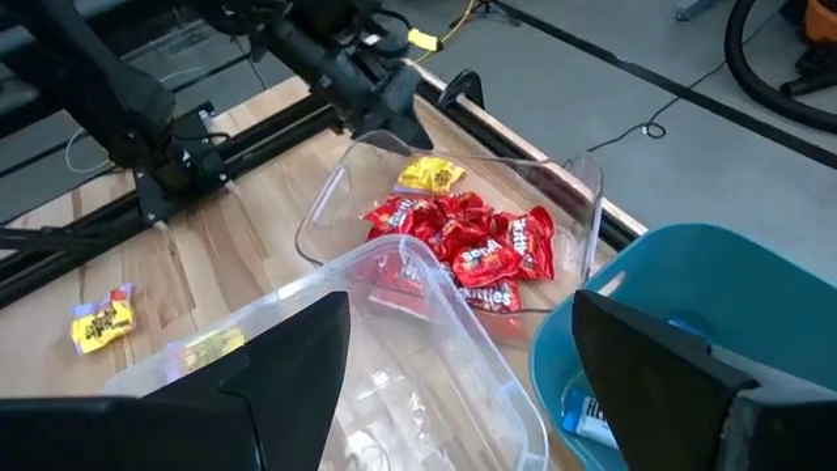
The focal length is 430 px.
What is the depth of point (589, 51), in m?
2.024
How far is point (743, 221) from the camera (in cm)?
135.1
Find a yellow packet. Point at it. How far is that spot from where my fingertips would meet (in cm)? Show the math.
Where the fingertips would meet: pixel (467, 307), depth ~ 10.9 cm
Yellow packet: pixel (432, 174), depth ~ 52.5 cm
Ahead = object depth - fingertip depth = 52.5 - 10.9 = 41.6 cm
Right of the fingertips ~ -0.4 cm
Down from the fingertips ~ -9.3 cm
Distance = sqrt(ahead**2 + right**2 + down**2) = sqrt(41.6**2 + (-0.4)**2 + (-9.3)**2) = 42.6 cm
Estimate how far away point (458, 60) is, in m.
2.173
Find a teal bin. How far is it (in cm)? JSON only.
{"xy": [696, 275], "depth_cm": 32.8}
